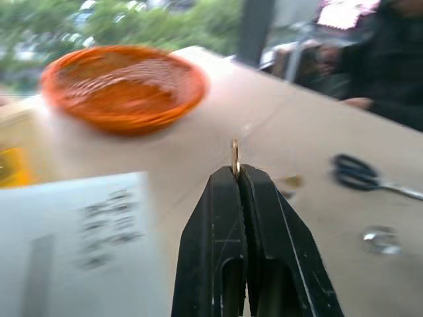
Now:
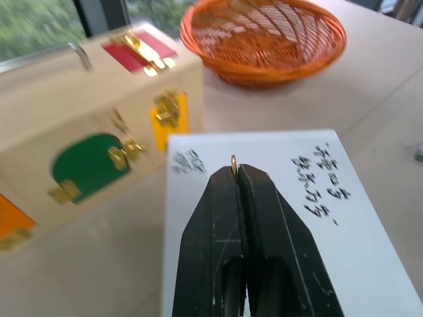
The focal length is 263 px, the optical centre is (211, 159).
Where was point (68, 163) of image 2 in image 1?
out of view
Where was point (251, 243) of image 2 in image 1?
on the gripper
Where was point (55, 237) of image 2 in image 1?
out of view
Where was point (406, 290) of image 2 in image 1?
out of view
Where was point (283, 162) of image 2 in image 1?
[86, 209]
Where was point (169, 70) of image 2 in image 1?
out of view
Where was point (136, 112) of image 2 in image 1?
out of view
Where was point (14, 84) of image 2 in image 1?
out of view
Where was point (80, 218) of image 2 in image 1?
out of view
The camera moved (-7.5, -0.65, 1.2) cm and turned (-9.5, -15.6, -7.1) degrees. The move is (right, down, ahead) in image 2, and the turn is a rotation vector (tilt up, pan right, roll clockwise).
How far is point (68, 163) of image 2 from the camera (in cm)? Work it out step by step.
In image 1: out of view, so can't triangulate
Depth by eye: about 21.0 cm
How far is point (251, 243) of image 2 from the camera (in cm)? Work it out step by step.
In image 1: it moves with the camera, so can't triangulate
Depth by eye: about 6.3 cm
